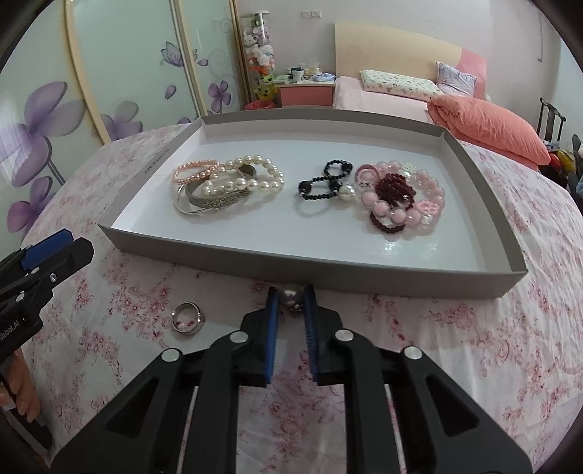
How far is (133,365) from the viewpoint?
10.2 centimetres

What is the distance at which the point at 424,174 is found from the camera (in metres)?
0.177

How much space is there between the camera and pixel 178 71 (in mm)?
995

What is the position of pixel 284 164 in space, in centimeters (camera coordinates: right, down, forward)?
(-0.7, -7.2, 21.6)

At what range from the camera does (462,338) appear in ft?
0.319

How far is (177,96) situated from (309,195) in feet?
4.702

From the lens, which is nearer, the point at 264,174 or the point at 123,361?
the point at 123,361

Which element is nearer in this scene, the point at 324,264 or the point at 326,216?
the point at 324,264

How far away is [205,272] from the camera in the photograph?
0.476 feet

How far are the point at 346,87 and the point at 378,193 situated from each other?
1662mm

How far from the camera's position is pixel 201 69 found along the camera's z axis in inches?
45.97

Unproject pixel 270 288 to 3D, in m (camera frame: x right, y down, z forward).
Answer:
(-0.011, 0.028, 0.118)

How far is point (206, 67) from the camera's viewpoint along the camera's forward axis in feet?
3.964

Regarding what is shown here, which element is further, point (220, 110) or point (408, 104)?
point (220, 110)

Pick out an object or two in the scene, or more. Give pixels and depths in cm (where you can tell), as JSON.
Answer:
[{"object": "pearl earring", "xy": [290, 296], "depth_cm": 12.0}, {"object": "grey tray", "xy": [321, 268], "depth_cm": 10.8}, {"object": "silver ring", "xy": [188, 317]}]

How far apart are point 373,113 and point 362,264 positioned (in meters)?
0.211

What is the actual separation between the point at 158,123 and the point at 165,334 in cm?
131.1

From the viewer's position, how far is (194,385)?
0.064 metres
